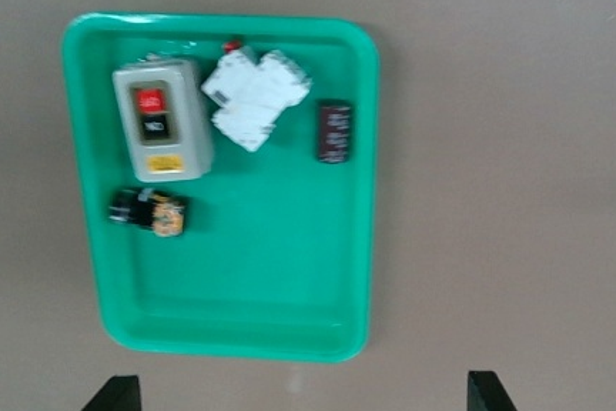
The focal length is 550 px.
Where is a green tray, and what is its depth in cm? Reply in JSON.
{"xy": [263, 278], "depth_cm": 55.5}
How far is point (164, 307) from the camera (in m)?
0.576
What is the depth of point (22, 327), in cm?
59.8
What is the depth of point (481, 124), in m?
0.487
